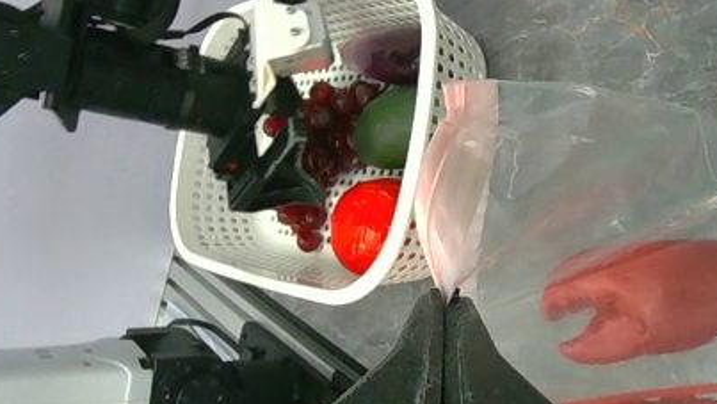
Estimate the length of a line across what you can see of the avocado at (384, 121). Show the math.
Physical span ~ 5.6 cm
Endpoints: (378, 165), (389, 90)
Apparent span = sqrt((389 - 378)**2 + (165 - 90)**2) = 76 px
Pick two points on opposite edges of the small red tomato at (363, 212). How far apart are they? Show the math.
Physical span ~ 6.8 cm
Endpoints: (347, 269), (373, 180)
Apparent span = sqrt((373 - 347)**2 + (269 - 180)**2) = 93 px
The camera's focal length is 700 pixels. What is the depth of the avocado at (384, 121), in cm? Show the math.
Distance = focal length * physical span / apparent span = 700 * 5.6 / 76 = 51.6 cm
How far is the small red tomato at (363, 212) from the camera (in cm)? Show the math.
Distance = focal length * physical span / apparent span = 700 * 6.8 / 93 = 51.2 cm
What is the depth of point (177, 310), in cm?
83.3
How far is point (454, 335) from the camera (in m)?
0.117
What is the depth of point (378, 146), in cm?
50.9
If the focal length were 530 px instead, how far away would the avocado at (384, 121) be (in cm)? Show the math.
Distance = focal length * physical span / apparent span = 530 * 5.6 / 76 = 39.1 cm
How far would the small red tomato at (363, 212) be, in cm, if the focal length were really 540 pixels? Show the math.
Distance = focal length * physical span / apparent span = 540 * 6.8 / 93 = 39.5 cm
